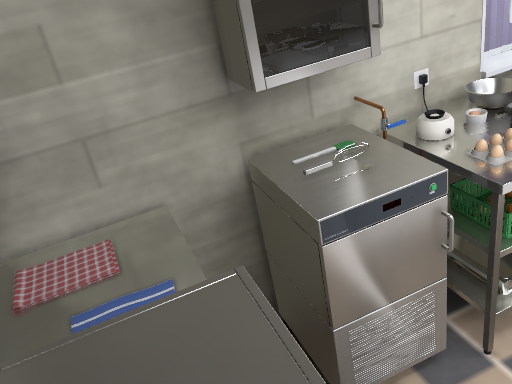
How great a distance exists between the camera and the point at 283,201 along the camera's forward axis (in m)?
1.682

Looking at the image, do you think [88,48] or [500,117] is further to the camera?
[500,117]

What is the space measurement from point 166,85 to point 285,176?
543 mm

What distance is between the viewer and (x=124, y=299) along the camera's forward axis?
54.68 inches

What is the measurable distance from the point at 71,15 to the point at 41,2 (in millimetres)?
91

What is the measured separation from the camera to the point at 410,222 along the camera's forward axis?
160.0 cm

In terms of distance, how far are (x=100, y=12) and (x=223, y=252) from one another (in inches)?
42.26

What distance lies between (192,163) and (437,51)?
120.5 centimetres

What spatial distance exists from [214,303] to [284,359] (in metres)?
0.144

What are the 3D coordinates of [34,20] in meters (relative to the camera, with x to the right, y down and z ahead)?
(-0.692, -0.536, 1.483)

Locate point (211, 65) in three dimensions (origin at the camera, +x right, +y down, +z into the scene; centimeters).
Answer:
(-16.4, -46.7, 175.2)

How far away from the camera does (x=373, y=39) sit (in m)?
1.668

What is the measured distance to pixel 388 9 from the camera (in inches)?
76.59

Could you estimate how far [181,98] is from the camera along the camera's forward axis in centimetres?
175.6

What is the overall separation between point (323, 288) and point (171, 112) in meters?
0.839

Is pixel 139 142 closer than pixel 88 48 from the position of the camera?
No

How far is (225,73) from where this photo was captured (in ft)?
5.853

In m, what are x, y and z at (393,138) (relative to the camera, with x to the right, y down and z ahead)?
(0.592, -0.230, 2.043)

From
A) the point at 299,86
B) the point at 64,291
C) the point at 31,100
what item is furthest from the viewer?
the point at 299,86

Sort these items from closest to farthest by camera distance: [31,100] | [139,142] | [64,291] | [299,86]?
[64,291] < [31,100] < [139,142] < [299,86]

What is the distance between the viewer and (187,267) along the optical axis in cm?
147.3

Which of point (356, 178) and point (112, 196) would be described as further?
point (112, 196)

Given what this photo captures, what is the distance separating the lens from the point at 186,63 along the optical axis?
1.714m
